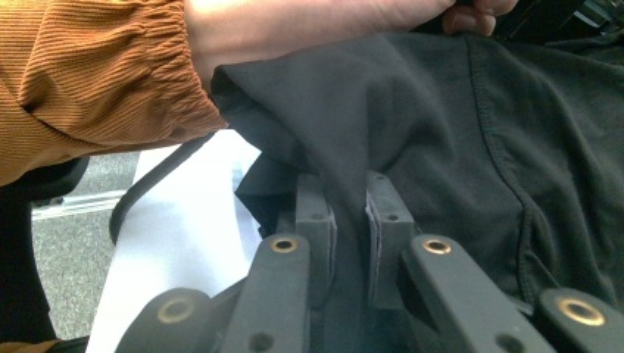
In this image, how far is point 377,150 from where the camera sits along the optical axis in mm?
122

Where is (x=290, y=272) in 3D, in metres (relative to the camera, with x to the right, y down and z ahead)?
(-0.004, 0.019, 0.062)

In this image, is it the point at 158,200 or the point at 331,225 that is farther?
the point at 158,200

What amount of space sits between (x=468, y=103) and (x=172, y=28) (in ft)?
0.468

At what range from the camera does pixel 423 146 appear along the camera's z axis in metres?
0.131

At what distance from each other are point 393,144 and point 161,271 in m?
0.212

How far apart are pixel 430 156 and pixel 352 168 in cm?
5.1

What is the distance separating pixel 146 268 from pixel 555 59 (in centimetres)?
30.3

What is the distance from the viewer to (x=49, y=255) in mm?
1019

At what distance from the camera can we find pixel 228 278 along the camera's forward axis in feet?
0.808

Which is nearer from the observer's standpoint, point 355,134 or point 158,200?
point 355,134

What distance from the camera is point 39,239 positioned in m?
1.064

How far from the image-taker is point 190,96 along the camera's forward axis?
0.155m

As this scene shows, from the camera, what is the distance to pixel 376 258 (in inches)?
3.17

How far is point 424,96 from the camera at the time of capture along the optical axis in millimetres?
129

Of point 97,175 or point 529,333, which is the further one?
point 97,175

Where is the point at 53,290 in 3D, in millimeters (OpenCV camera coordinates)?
(-757, 337, 932)
